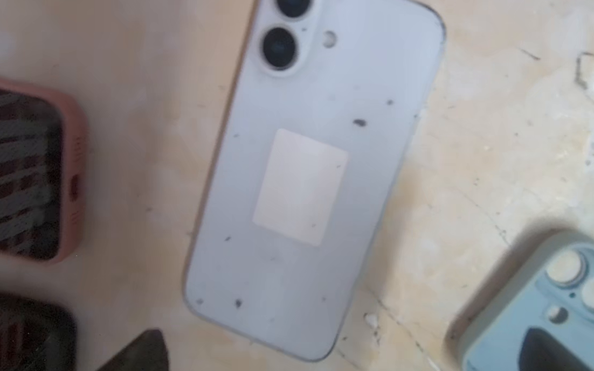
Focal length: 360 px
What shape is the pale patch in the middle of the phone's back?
Rectangular
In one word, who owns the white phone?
Unknown
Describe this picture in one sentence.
A white phone lies face down on a worn, cream-coloured surface, with a pink-edged item and a dark item partly visible on the left and a light blue phone case at the lower right.
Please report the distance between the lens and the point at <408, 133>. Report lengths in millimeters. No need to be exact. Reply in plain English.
Close to 134 millimetres.
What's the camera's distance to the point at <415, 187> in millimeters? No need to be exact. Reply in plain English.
The depth is 145 millimetres.
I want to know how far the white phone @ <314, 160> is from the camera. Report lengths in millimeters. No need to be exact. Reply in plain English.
150 millimetres.
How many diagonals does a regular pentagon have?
Five diagonals
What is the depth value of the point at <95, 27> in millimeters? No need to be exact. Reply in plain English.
Approximately 159 millimetres.
